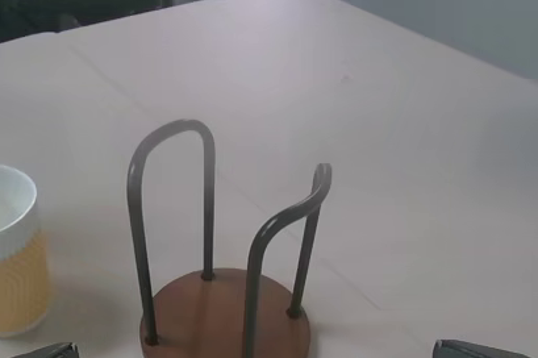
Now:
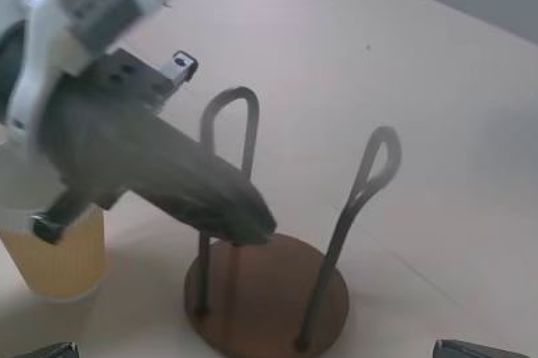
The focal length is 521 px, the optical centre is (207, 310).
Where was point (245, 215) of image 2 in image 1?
moved
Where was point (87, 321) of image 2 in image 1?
hidden
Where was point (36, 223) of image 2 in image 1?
moved
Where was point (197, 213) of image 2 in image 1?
moved
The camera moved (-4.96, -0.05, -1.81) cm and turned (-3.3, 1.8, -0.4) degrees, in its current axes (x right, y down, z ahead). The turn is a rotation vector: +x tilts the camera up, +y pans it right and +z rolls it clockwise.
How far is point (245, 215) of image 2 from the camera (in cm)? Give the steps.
Same point in image 1: it moved, so can't triangulate
Depth ≈ 22.6 cm
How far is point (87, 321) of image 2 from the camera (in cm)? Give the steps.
Same point in image 1: hidden, so can't triangulate
Depth ≈ 33.3 cm
